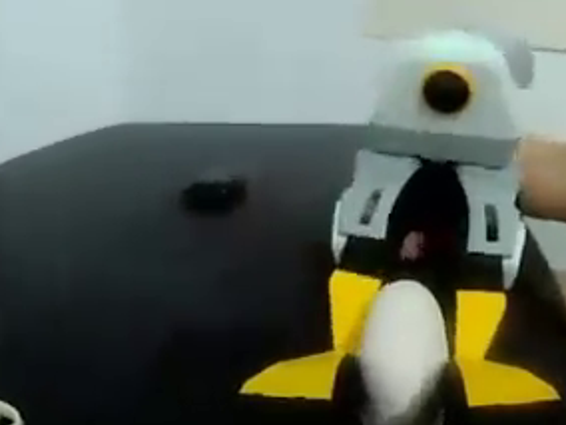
Give the range difference of point (x=529, y=4) relative to point (x=220, y=182). (Unit: inches)
Answer: 7.1 inches.
Looking at this photo, what's the depth of the black table at pixel (x=110, y=270) (inches)?
Answer: 10.2 inches.
Give an estimate of the distance between the black table at pixel (x=110, y=270) and the white egg-shaped charging case at pixel (x=405, y=360). (Unit: inches)
Answer: 8.3 inches.
Now determine: point (x=407, y=382) or point (x=260, y=170), which is farther from the camera?
Answer: Point (x=260, y=170).
Say the depth of the white egg-shaped charging case at pixel (x=405, y=360). (Unit: inches)
Answer: 4.3 inches.
What's the z-distance of point (x=222, y=234) from the camera (inches)?
Answer: 12.1 inches.
What depth would a depth sensor at the camera report for point (x=345, y=146) (inches)?
Answer: 21.5 inches.
